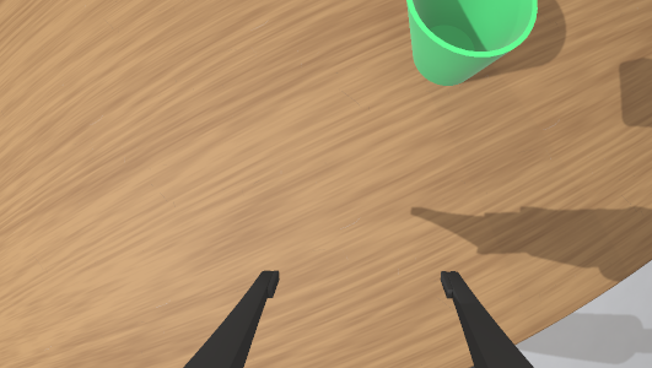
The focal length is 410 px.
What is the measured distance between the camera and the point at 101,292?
0.330m

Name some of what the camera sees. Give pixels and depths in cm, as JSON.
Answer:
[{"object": "cup", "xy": [467, 9], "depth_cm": 25.7}]

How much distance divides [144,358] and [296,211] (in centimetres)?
20.0

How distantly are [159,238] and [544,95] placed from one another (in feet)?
1.090

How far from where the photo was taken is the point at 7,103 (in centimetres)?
35.2

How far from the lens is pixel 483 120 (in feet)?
0.944

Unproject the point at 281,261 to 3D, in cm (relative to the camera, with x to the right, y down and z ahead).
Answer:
(-3.4, 5.9, 30.7)

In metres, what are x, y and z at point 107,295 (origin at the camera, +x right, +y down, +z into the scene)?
(-0.200, 0.103, 0.329)

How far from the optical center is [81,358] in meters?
0.334

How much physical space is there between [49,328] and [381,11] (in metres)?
0.438

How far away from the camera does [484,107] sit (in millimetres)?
288

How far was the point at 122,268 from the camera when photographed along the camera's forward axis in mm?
326

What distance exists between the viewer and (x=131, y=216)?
1.067ft

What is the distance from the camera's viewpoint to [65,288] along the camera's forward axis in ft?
1.102
